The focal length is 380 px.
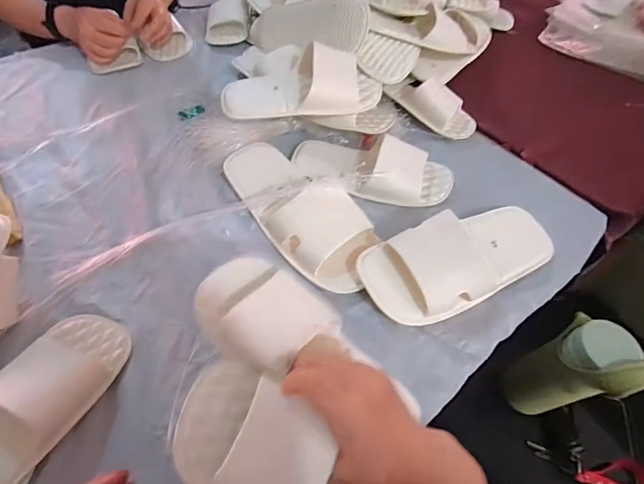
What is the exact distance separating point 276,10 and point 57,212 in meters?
0.495

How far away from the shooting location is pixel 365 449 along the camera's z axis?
0.876 ft

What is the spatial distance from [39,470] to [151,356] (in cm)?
13.2

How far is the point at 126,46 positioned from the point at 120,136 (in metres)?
0.224

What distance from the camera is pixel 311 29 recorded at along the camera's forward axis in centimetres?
62.8

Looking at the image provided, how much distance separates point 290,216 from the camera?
0.487m

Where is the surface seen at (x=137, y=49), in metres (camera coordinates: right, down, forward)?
(-0.365, -0.379, 0.716)

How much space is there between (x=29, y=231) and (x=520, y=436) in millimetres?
793

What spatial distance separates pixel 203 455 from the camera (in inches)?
11.35

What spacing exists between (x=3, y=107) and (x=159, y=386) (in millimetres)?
583

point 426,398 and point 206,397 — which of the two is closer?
point 206,397

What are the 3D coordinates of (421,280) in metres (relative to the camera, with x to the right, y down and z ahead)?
(0.113, 0.042, 0.450)

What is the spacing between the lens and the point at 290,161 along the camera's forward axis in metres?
0.577

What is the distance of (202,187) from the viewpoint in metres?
0.558

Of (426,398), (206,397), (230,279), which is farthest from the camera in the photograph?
(426,398)

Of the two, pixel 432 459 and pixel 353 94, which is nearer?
pixel 432 459

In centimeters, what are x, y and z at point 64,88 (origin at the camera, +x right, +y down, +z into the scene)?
(-47.0, -28.1, 66.2)

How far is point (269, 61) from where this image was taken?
0.634 m

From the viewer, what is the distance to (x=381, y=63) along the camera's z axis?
0.607m

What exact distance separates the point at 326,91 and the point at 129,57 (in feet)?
1.439

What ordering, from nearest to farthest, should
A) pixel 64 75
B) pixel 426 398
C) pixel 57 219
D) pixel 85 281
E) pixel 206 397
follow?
1. pixel 206 397
2. pixel 426 398
3. pixel 85 281
4. pixel 57 219
5. pixel 64 75

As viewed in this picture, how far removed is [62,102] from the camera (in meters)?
0.643

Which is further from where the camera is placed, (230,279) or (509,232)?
(509,232)
